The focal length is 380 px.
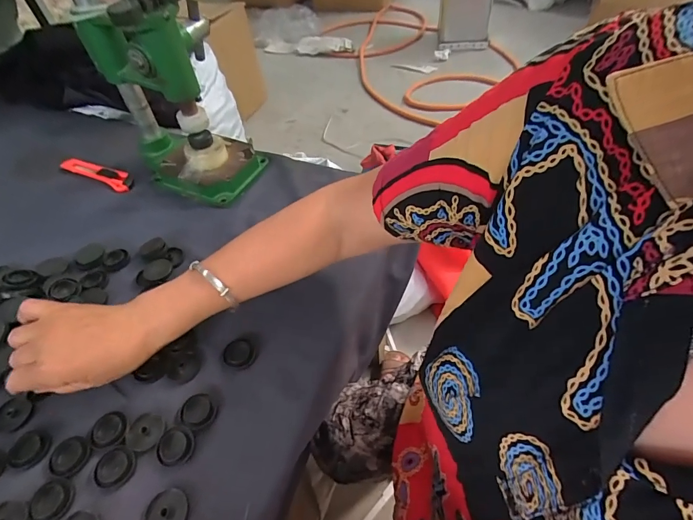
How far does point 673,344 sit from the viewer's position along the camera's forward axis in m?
0.151

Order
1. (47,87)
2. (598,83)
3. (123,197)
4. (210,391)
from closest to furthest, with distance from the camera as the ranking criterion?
(598,83), (210,391), (123,197), (47,87)

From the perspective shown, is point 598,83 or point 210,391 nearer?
point 598,83

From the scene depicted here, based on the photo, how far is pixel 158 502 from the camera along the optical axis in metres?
0.311

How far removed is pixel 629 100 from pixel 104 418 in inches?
17.76

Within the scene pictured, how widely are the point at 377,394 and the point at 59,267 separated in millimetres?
429

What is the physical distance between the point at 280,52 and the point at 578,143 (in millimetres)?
2346

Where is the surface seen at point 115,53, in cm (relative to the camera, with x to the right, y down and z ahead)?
(-28.9, -25.8, 48.0)

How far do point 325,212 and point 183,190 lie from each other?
0.301 m

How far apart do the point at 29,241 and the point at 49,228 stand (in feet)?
0.093

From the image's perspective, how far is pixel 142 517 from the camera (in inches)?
12.04

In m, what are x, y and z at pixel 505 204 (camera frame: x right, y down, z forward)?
(0.097, -0.034, 0.235)

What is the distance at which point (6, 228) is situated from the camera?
0.537 m

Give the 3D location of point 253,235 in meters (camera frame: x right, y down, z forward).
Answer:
(-0.090, -0.024, 0.372)

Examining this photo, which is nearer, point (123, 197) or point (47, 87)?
point (123, 197)

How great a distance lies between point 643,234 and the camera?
17.3 cm

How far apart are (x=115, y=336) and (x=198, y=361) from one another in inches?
3.31

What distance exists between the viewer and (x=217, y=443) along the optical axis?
342 mm

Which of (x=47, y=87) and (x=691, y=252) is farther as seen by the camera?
(x=47, y=87)

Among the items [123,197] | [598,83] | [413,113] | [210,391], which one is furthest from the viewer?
[413,113]

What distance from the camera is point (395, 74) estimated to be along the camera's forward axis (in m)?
2.002

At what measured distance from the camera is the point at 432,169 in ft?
0.926

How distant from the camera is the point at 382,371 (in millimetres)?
845
